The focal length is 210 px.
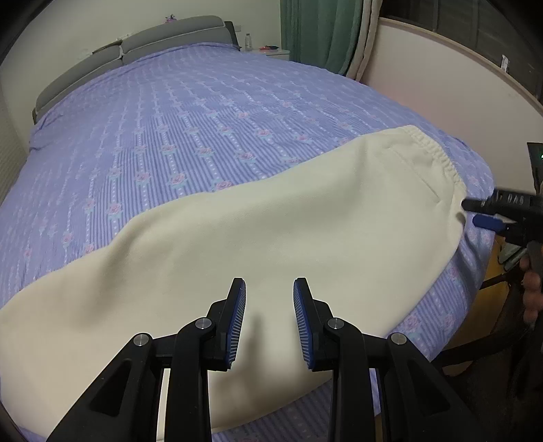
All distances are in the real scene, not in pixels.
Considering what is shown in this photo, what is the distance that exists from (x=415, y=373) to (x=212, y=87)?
2.188 ft

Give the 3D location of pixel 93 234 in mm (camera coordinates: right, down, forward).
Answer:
(-239, 15, 210)

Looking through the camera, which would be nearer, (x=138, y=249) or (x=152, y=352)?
(x=152, y=352)

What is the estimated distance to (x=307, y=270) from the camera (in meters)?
0.175

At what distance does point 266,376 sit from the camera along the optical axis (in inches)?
4.98

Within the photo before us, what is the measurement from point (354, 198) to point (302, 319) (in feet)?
0.554

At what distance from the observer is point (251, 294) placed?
162 mm

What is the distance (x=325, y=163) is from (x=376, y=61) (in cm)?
153.5

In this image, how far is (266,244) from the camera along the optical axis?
7.29 inches

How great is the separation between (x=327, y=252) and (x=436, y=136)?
0.490m

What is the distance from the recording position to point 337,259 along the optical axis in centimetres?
18.1

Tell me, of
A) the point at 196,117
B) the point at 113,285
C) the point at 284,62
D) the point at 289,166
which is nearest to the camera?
the point at 113,285

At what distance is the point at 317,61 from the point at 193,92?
148.5cm

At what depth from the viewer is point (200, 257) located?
0.174m

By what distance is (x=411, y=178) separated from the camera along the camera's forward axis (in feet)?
0.779

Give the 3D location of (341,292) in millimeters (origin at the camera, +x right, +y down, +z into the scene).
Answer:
(58, 59, 163)

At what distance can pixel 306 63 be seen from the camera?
153.2cm

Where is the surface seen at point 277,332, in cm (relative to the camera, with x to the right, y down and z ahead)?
(0.5, 8.4, 14.5)

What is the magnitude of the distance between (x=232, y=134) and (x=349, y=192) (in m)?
0.216

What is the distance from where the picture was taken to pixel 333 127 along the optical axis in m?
0.349

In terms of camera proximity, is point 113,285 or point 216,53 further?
point 216,53

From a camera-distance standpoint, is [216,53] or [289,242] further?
[216,53]

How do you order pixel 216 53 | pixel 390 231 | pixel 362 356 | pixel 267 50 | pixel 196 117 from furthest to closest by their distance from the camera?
pixel 267 50, pixel 216 53, pixel 196 117, pixel 390 231, pixel 362 356
